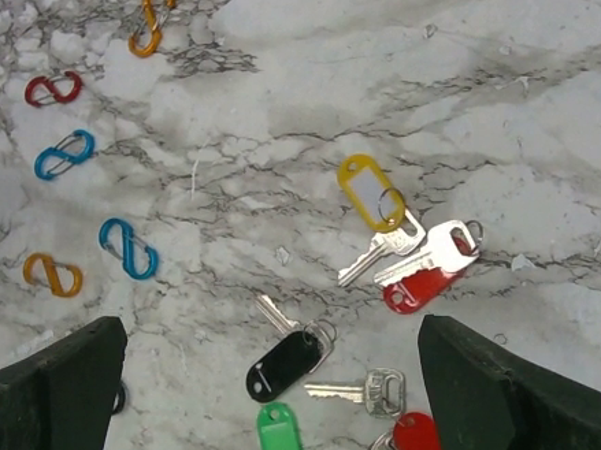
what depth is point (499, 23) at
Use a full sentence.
The camera sees point (499, 23) at a depth of 28.2 cm.
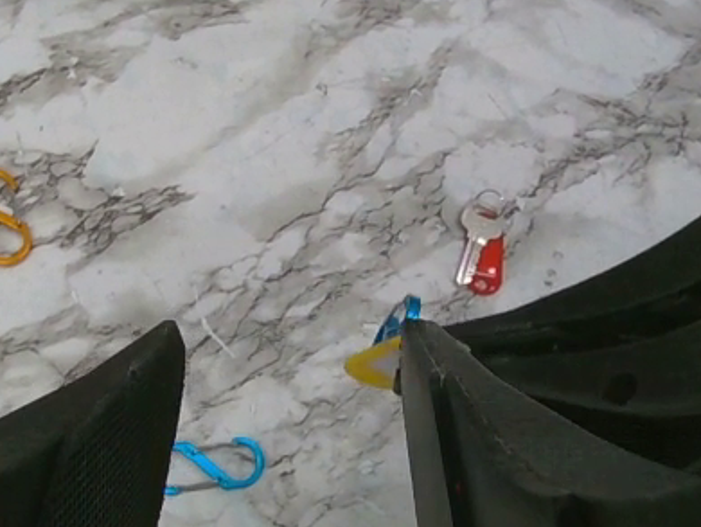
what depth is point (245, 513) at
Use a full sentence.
The camera sees point (245, 513) at a depth of 31.7 cm.
